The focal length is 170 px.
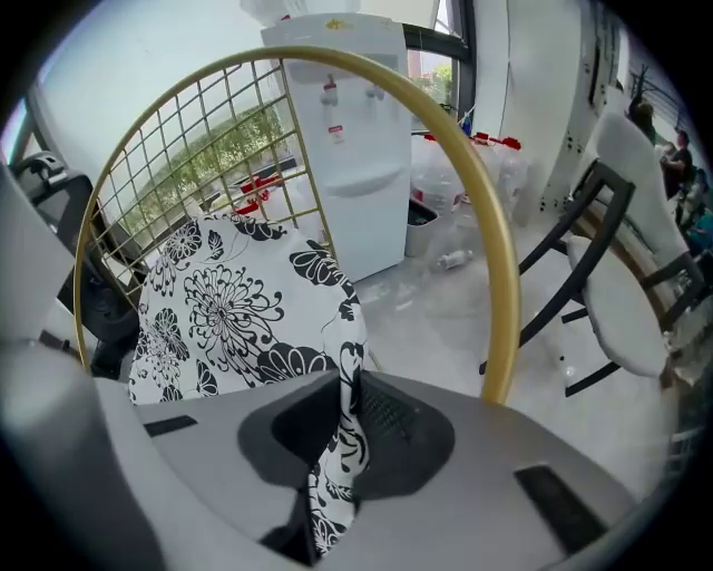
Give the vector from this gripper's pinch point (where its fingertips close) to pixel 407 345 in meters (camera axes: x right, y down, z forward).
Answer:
(0.195, 0.149, 0.466)

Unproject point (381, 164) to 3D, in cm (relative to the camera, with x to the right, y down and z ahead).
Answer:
(7.2, -33.1, 38.6)

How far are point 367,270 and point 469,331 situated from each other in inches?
18.71

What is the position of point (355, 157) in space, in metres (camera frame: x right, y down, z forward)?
(0.003, -0.325, 0.356)

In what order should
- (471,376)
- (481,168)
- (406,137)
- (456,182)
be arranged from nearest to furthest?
(481,168)
(406,137)
(471,376)
(456,182)

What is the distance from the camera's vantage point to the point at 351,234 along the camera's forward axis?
1.743 ft

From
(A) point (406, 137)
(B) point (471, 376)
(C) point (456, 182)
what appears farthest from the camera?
(C) point (456, 182)

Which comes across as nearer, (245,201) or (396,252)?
(245,201)

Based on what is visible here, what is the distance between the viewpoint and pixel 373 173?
395mm

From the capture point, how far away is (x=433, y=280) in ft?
2.247

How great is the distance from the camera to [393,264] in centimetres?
73.8

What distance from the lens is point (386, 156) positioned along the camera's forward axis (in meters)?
0.375

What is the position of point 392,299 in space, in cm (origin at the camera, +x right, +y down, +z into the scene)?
(15.4, 4.3, 67.1)

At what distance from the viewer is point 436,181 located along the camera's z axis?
0.613 meters

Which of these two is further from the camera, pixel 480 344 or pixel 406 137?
pixel 480 344

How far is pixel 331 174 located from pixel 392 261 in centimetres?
44.8

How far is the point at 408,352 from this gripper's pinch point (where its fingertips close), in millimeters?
522

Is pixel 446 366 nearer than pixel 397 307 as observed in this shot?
Yes

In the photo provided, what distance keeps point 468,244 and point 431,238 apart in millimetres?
201

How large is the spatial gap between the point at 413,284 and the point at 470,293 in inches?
9.87

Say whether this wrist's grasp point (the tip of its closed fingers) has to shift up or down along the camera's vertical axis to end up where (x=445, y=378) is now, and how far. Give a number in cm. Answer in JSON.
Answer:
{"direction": "down", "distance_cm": 25.2}

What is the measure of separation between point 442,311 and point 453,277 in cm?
18.2

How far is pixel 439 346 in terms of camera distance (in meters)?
0.551

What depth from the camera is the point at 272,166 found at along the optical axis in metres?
0.745

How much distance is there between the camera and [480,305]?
59.9cm

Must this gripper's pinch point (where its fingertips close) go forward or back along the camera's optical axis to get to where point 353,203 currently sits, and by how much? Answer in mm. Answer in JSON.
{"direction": "forward", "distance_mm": 339}

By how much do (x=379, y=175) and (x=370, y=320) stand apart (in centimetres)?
49.2
